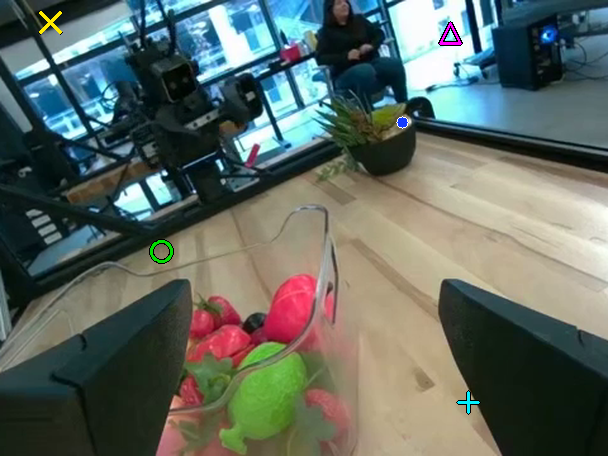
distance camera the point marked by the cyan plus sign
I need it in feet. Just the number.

0.8

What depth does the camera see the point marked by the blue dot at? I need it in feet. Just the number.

1.9

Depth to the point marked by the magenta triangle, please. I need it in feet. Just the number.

13.2

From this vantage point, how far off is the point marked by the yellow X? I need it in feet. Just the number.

11.5

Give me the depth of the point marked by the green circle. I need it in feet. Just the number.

2.2

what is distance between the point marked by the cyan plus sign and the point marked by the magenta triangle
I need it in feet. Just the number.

14.7

